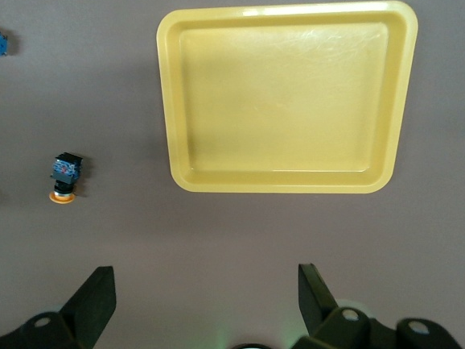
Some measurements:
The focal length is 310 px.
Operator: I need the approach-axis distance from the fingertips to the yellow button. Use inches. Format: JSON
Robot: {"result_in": 13.5}
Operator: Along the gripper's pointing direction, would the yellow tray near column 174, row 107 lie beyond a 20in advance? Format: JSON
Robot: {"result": false}
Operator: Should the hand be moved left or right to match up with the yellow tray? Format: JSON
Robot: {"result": "left"}
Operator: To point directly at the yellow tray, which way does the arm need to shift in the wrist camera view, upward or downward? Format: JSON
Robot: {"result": "up"}
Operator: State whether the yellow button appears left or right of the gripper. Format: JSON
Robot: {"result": "left"}
